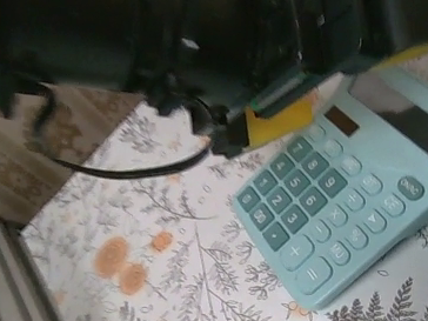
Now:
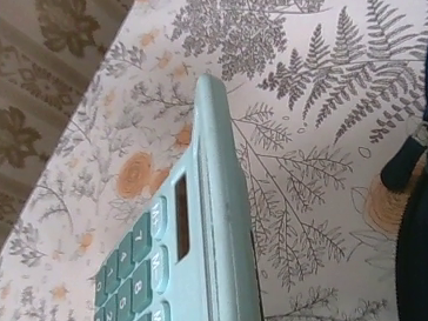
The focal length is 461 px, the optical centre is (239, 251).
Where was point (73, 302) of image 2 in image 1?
[187, 185]
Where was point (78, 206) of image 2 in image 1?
hidden
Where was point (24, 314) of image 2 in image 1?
[130, 190]
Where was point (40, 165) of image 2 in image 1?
hidden
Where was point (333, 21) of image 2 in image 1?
out of view
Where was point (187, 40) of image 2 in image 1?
out of view
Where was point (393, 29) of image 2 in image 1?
out of view
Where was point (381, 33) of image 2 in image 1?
out of view
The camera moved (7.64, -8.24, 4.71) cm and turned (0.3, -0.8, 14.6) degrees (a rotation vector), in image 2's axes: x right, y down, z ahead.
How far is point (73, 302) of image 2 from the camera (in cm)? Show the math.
Same point in image 1: (187, 185)
Lens distortion: small
Corrected for the turn = (187, 185) rotated by (-0.3, 0.8, -14.6) degrees = (179, 202)
Parallax in x = 179 - 73 = 106 px
Pixels from centre = 179 - 239 = -60 px
Depth = (focal length · move right - pixels from centre · move ahead) / parallax = (461 · 7.64 - (-60) · 4.71) / 106 = (3522.04 - (-282.6)) / 106 = 3804.64 / 106 = 35.9 cm
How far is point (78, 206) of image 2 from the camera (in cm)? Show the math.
Same point in image 1: hidden, so can't triangulate
Estimated depth ≈ 39.5 cm
